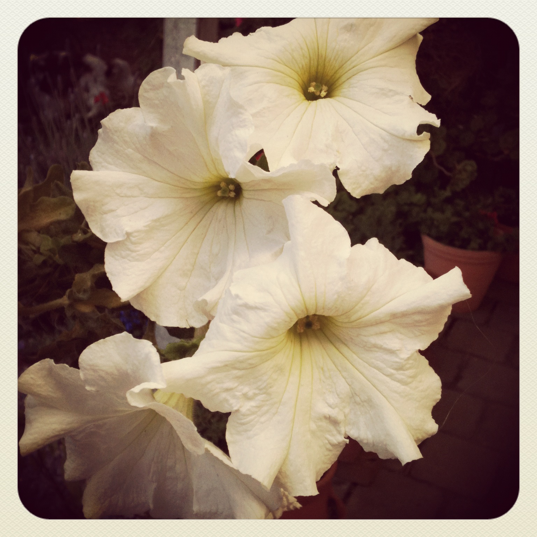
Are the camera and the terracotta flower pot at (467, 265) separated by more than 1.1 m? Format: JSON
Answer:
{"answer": true}
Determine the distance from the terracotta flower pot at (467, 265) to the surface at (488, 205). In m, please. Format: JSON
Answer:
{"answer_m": 0.12}
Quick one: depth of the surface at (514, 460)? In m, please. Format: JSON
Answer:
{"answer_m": 1.32}
